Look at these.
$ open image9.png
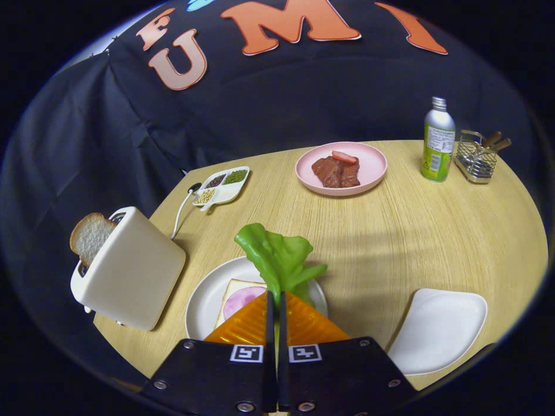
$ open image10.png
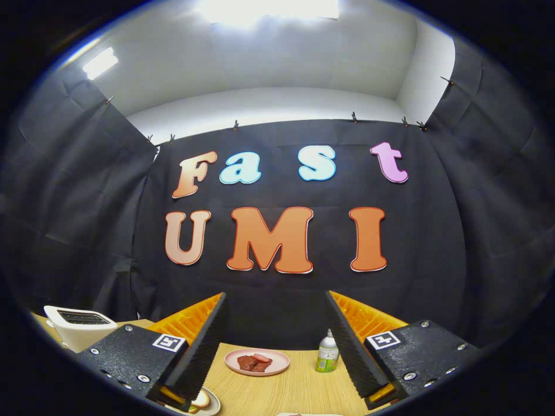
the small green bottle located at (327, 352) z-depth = 34 cm
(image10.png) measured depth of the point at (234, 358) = 43 cm
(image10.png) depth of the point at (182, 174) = 115 cm
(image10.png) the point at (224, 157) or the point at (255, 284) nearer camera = The point at (255, 284)
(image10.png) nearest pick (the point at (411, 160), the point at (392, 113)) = The point at (411, 160)
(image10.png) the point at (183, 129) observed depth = 155 cm
